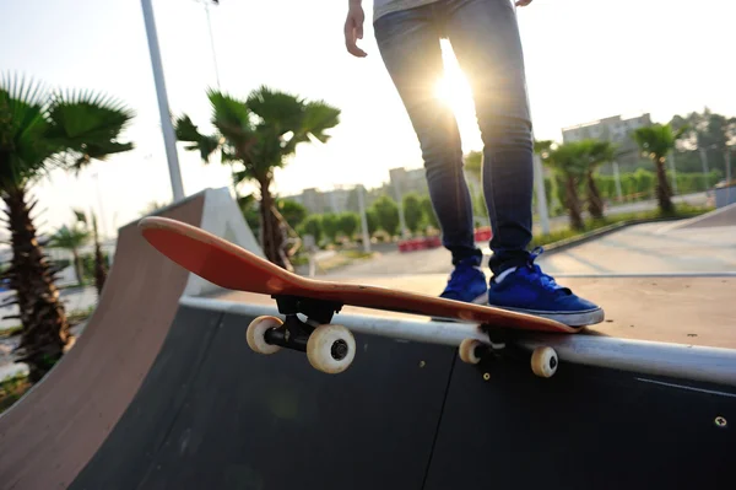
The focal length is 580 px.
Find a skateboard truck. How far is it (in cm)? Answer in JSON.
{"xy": [306, 333], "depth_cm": 95.1}
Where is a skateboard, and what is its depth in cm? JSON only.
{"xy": [326, 301], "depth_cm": 95.4}
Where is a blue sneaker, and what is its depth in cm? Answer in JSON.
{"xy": [541, 296], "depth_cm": 116.0}
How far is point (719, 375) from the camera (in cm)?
82.8
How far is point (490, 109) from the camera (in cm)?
128.4
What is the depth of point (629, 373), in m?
0.916
